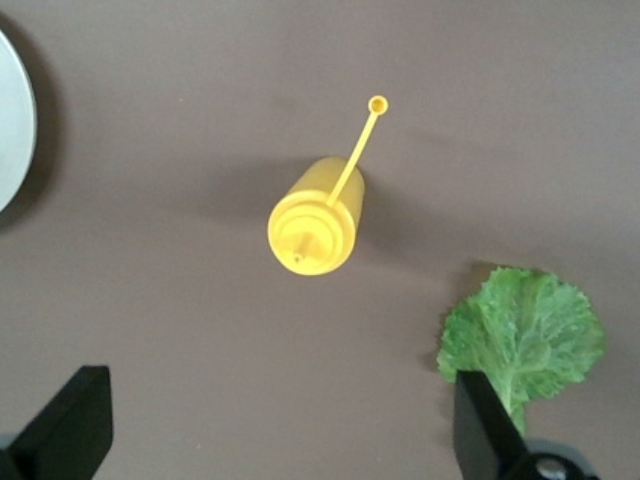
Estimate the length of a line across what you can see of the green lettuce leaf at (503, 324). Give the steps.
True size ≈ 10.4 cm
Edges: (470, 291), (564, 386)
Size in the image = √((564 − 470)² + (386 − 291)²) = 134 px
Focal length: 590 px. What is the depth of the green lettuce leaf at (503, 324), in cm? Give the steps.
Distance = focal length × true size / size in the image = 590 × 10.4 / 134 = 45.8 cm
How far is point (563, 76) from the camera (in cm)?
42.3
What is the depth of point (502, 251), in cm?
44.8
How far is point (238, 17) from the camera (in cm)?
43.9
